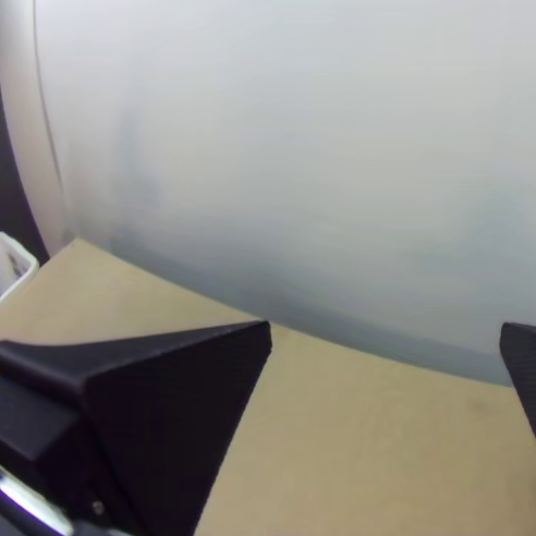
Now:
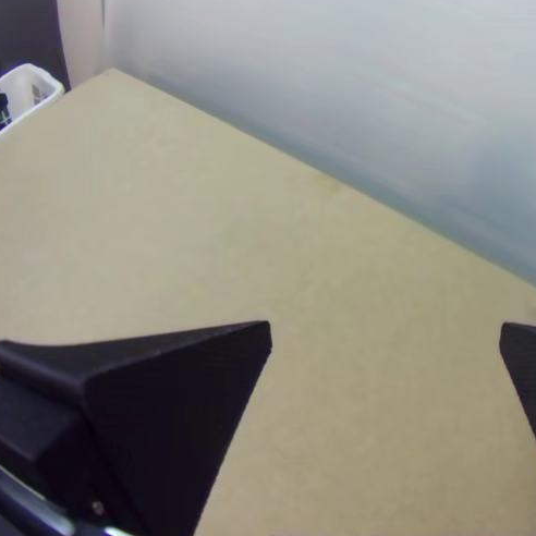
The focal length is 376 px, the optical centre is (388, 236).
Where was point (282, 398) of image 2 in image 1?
[268, 517]
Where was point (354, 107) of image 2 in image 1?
[288, 252]
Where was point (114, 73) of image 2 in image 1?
[79, 243]
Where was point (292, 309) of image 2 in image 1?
[263, 447]
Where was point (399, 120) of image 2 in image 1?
[328, 257]
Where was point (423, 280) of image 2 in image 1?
[369, 401]
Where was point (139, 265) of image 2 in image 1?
hidden
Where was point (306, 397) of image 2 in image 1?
[287, 514]
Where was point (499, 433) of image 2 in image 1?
[458, 515]
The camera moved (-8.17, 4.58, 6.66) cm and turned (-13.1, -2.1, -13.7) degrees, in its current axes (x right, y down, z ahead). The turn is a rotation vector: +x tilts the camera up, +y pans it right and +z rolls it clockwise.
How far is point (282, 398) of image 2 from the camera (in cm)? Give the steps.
Match in image 1: (268, 517)
Lens distortion: too large to triangulate
Estimated depth ≈ 29.3 cm
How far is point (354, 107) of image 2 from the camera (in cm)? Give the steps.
Match in image 1: (288, 252)
Lens distortion: too large to triangulate
Estimated depth ≈ 55.7 cm
